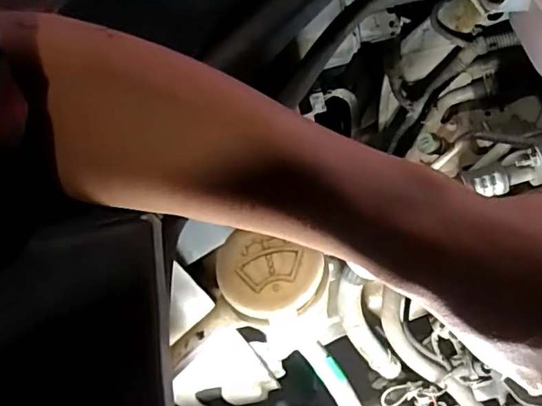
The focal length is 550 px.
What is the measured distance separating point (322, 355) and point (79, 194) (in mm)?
320

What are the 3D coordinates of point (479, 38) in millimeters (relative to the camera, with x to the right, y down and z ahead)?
(227, -181, 562)

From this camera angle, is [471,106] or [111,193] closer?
[111,193]

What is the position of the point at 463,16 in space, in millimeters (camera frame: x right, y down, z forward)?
(204, -200, 550)

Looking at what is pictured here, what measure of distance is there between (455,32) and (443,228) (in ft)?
1.419

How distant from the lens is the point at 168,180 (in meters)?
0.251

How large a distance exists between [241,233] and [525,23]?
285 mm

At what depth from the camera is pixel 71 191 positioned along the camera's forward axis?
0.278 metres

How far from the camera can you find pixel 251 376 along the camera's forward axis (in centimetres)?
64.7

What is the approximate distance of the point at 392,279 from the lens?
21.5 centimetres

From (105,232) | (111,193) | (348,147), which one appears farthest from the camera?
(105,232)

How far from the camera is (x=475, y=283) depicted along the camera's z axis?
0.675ft

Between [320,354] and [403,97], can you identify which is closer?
[320,354]

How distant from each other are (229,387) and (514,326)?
0.464 meters

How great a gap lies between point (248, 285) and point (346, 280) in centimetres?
20.2

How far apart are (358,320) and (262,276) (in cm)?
26.0

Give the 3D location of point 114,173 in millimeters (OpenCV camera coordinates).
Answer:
(-66, -14, 257)

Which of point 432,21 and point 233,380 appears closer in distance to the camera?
point 432,21

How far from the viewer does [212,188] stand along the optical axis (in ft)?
0.794

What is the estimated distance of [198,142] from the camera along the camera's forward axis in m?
0.247

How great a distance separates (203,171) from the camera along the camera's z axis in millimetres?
242

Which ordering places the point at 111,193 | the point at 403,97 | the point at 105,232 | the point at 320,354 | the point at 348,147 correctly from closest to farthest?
the point at 348,147
the point at 111,193
the point at 105,232
the point at 320,354
the point at 403,97

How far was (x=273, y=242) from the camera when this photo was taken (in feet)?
1.030
